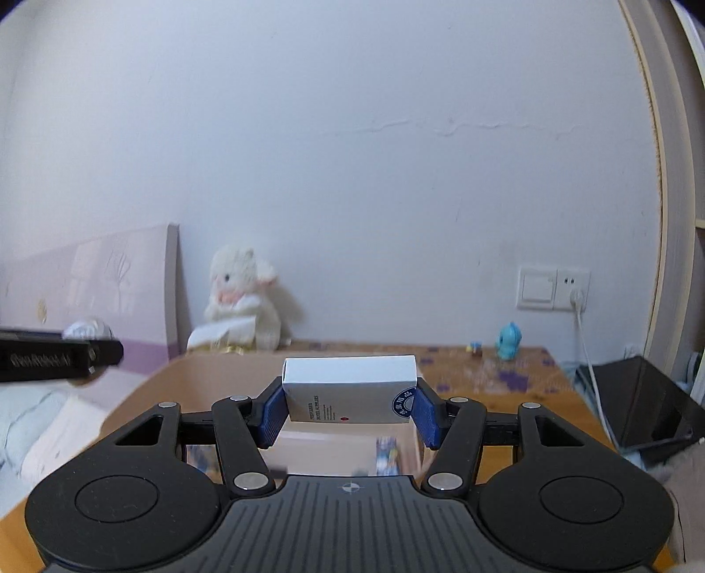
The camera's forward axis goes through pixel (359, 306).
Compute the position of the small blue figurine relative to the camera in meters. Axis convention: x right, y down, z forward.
(0.304, 0.048, 0.582)
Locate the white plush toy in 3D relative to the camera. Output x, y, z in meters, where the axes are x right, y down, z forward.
(-0.224, -0.065, 0.615)
